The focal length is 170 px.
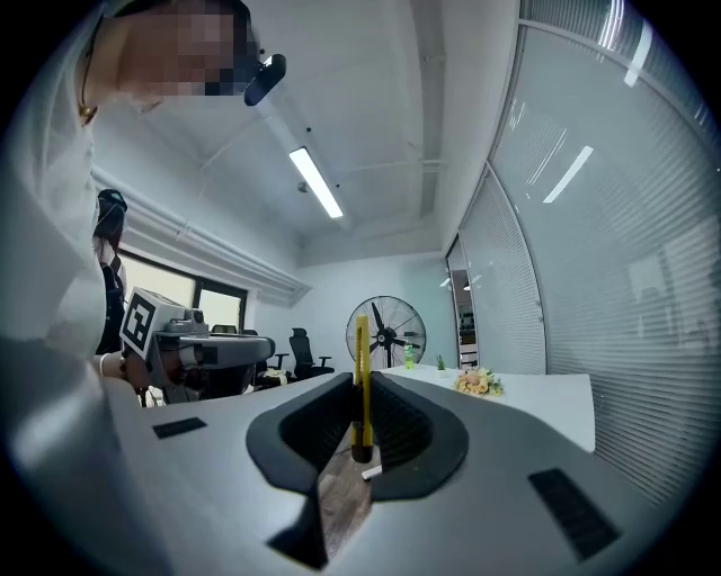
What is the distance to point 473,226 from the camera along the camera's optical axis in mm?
1634

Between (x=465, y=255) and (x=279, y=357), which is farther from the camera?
(x=279, y=357)

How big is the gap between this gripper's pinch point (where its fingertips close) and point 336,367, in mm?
3195

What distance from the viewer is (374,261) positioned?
10.808 ft

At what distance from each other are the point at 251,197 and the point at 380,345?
3.126 m

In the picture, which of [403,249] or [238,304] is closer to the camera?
[238,304]

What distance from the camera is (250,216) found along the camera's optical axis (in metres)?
2.459

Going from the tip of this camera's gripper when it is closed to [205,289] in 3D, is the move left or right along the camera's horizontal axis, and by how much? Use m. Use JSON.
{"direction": "left", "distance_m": 2.286}

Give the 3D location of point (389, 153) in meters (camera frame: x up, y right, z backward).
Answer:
(1.925, 0.377, -2.026)

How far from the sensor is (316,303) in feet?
11.063

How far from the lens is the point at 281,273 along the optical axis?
2691 mm

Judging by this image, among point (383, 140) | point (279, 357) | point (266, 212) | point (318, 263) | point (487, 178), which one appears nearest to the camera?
point (487, 178)

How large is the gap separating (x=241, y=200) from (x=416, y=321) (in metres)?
3.120

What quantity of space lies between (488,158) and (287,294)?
12.502 feet

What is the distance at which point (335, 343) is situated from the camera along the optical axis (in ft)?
10.018

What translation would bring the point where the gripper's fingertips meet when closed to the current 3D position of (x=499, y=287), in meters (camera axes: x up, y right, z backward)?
(0.064, 1.206, -1.147)

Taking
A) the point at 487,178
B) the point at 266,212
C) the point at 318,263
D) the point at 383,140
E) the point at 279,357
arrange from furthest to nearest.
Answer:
the point at 318,263 → the point at 266,212 → the point at 279,357 → the point at 383,140 → the point at 487,178

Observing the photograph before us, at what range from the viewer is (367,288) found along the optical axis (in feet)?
10.399

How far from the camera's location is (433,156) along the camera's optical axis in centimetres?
209.7

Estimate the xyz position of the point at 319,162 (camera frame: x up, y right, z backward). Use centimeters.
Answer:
(176.3, -60.3, -201.1)

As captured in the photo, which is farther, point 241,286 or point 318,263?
point 318,263

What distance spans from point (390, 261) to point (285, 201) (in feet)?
7.396

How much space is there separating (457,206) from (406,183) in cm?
110.7

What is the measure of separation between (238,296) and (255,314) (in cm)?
45.2

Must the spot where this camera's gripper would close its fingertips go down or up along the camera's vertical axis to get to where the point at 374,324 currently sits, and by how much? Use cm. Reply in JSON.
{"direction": "down", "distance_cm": 29.5}

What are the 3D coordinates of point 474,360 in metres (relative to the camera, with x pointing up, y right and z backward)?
(-1.288, 2.003, -2.582)

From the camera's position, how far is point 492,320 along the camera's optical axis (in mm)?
1396
